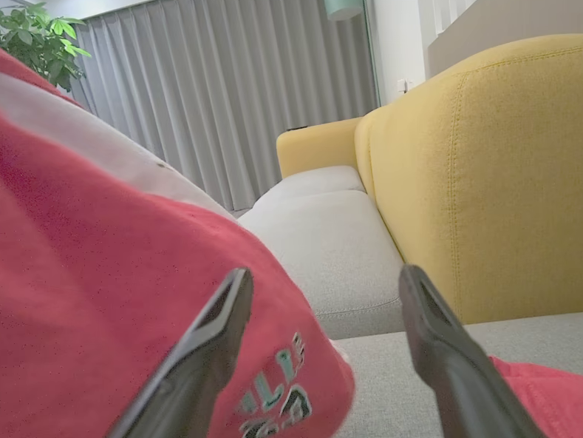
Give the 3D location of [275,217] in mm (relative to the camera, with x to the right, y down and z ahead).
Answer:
(-49, -2, 1202)

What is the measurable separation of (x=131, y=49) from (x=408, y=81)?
2.90 metres

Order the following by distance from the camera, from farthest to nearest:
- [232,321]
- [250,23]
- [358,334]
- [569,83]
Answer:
[250,23]
[358,334]
[569,83]
[232,321]

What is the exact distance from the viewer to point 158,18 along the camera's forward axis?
3.67 meters

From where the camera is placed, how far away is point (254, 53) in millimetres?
3636

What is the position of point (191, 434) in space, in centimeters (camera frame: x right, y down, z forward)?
(-1.9, 4.0, 6.6)

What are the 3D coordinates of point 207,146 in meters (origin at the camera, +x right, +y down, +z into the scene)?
(-0.849, -0.734, 3.871)

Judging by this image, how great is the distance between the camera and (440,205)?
494 millimetres

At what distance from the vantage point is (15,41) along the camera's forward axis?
2.92m

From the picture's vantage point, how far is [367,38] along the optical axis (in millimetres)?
3484

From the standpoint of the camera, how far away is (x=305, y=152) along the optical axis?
2.86 meters

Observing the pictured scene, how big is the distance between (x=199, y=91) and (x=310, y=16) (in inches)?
50.15

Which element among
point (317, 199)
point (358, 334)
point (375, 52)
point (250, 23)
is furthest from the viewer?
point (250, 23)

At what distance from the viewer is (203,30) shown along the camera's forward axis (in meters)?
3.64

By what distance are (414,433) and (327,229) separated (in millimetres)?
706

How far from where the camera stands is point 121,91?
3840mm

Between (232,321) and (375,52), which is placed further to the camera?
(375,52)

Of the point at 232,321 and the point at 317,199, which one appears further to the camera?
the point at 317,199

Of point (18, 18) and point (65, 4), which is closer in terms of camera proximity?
point (18, 18)

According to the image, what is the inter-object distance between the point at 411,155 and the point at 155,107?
3.72m

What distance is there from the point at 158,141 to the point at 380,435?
402.5 centimetres

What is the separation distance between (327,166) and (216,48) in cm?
177.4

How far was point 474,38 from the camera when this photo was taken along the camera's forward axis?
1089 millimetres
